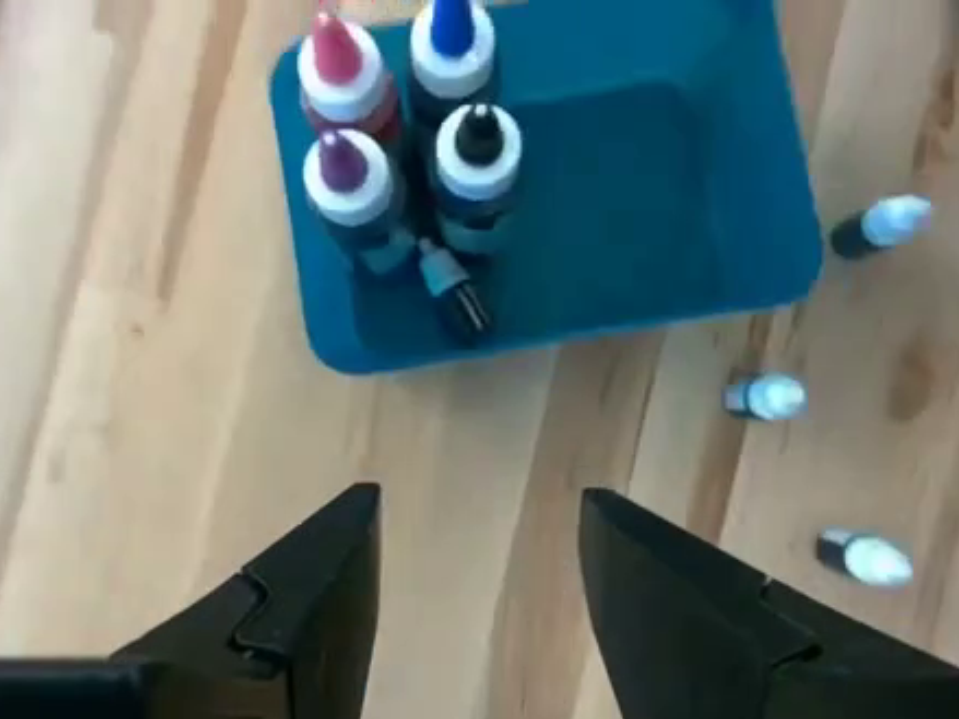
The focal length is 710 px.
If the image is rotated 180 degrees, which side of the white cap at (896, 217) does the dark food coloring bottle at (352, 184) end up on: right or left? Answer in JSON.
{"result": "right"}
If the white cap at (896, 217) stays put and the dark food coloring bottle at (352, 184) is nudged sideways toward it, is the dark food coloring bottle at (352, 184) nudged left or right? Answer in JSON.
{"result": "right"}
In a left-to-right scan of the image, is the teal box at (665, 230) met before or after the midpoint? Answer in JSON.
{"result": "after"}
